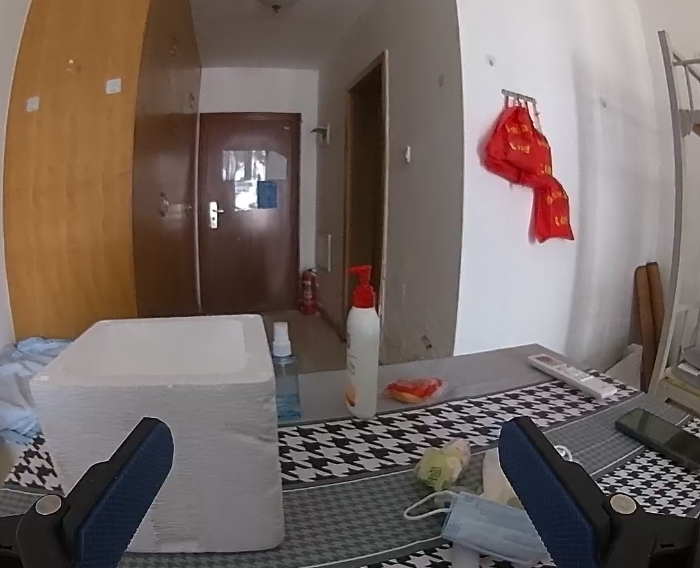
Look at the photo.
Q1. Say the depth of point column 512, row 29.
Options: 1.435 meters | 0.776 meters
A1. 1.435 meters

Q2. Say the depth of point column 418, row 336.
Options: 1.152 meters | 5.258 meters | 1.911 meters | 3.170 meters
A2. 1.911 meters

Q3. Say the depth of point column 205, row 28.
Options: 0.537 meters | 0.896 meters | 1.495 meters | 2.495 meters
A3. 2.495 meters

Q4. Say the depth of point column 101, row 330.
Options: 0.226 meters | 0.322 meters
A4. 0.322 meters

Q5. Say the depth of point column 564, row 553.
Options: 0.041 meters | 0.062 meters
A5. 0.062 meters

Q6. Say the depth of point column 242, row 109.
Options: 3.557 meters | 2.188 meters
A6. 3.557 meters

